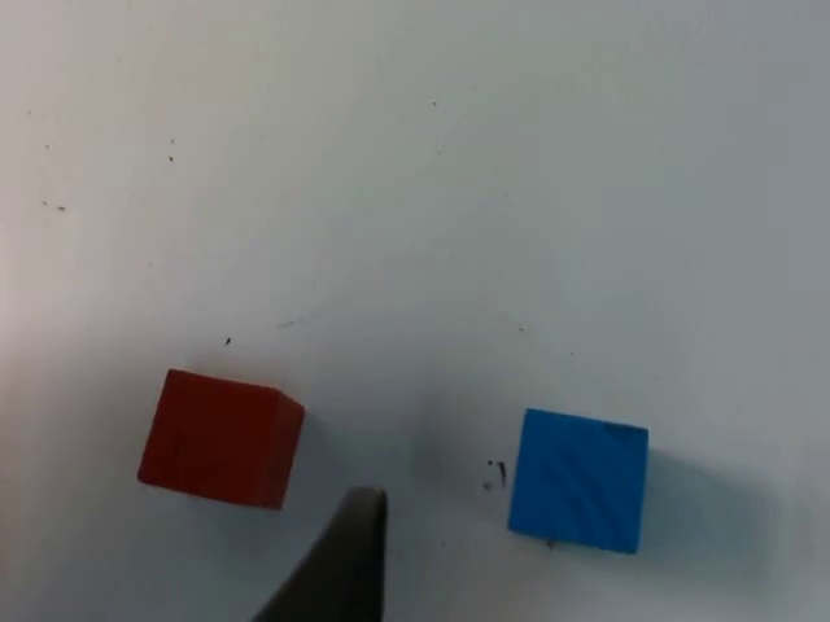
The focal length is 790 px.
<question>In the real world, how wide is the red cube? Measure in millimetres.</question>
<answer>66 mm</answer>
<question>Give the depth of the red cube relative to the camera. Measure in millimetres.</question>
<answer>329 mm</answer>
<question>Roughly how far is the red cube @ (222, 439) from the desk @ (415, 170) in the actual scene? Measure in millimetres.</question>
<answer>173 mm</answer>
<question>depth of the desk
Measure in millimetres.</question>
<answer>411 mm</answer>
